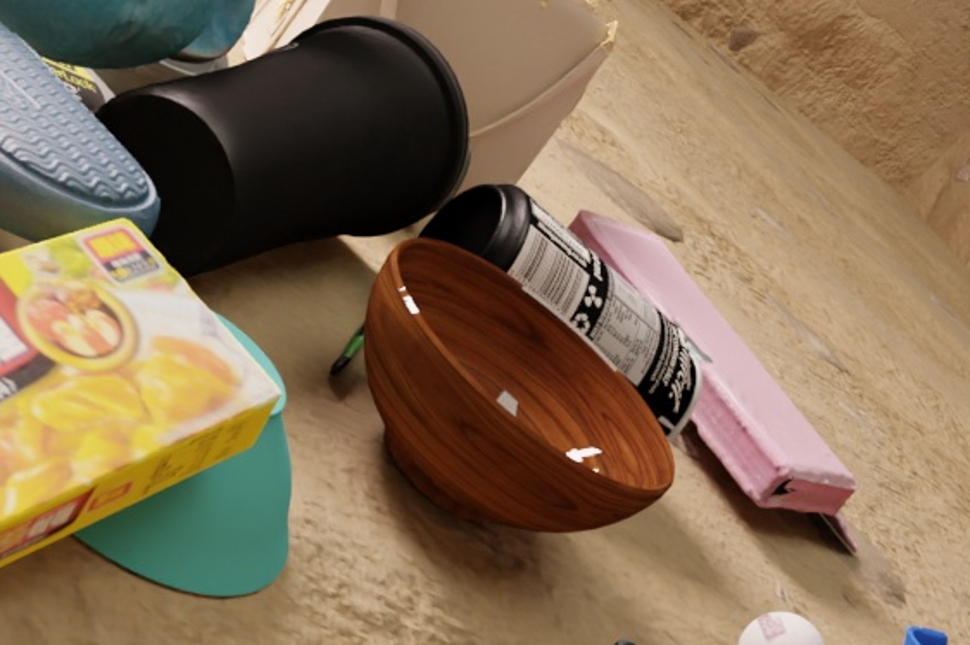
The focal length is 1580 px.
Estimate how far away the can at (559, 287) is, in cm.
76.9
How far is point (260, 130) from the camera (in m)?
0.636
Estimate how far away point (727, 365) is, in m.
0.973
